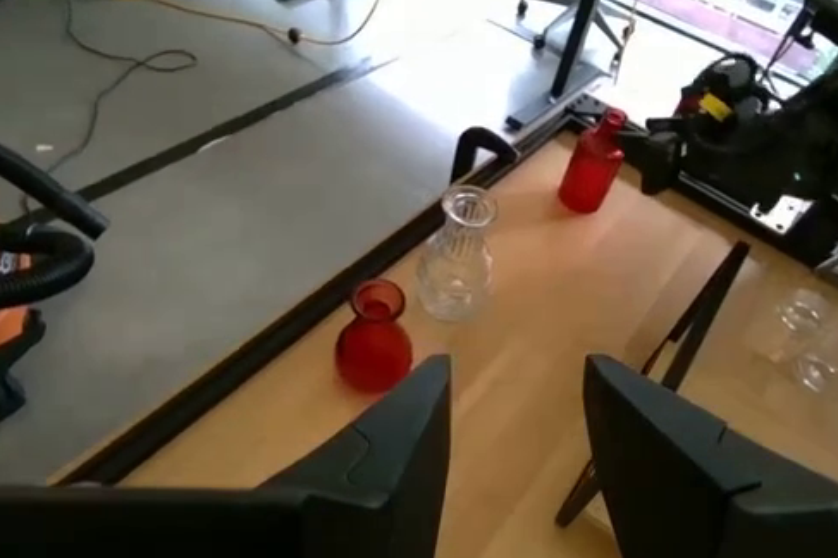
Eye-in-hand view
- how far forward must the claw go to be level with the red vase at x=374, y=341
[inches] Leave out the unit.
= 12.4
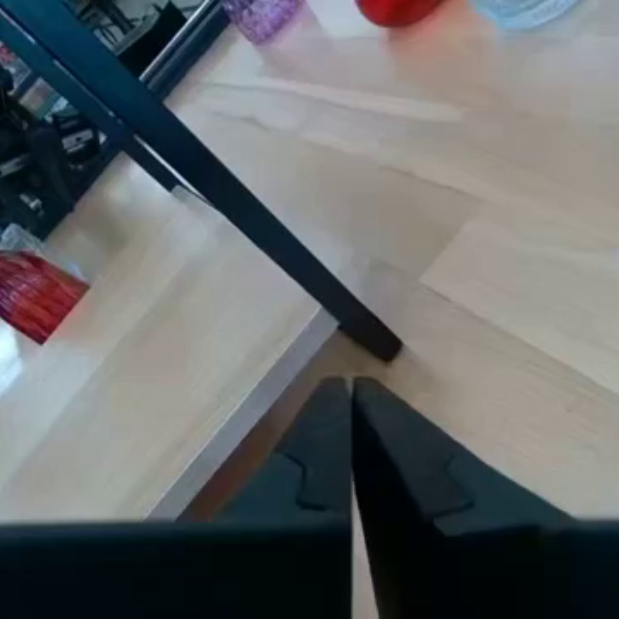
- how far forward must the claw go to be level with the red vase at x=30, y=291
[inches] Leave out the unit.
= 11.1
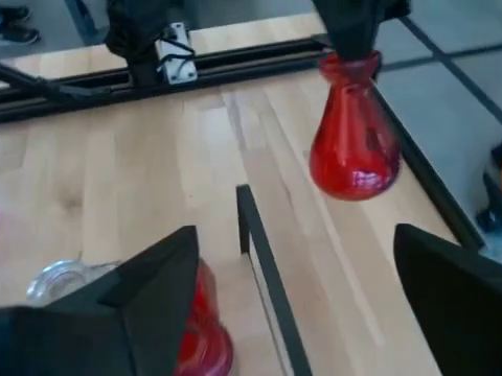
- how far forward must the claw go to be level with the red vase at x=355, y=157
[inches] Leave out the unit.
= 5.4
